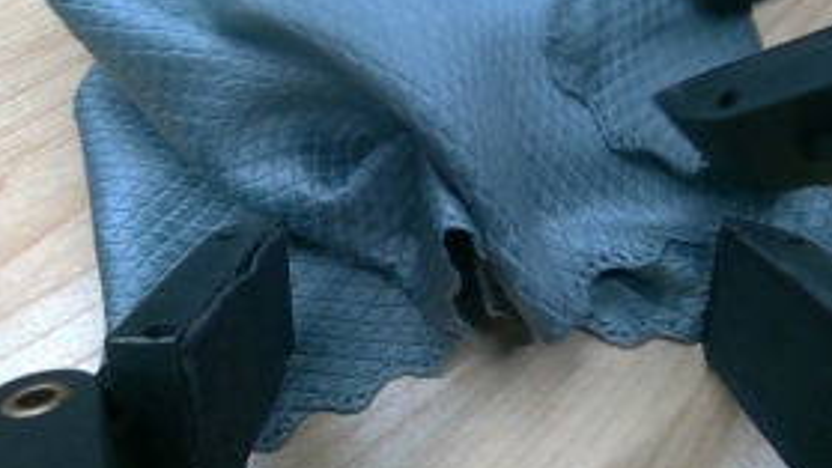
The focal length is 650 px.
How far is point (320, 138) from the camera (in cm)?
9.0
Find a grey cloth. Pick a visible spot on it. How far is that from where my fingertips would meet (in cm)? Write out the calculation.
Where the fingertips would meet: at (494, 267), depth ≈ 11.4 cm
Grey cloth: at (389, 40), depth ≈ 8.4 cm
Ahead = object depth − fingertip depth = 8.4 − 11.4 = -3.0 cm
Right of the fingertips ≈ -1.6 cm
Down from the fingertips ≈ -3.1 cm
Distance = √(ahead² + right² + down²) = √((-3.0)² + (-1.6)² + (-3.1)²) = 4.6 cm
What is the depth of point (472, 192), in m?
0.087
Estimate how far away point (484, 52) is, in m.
0.096
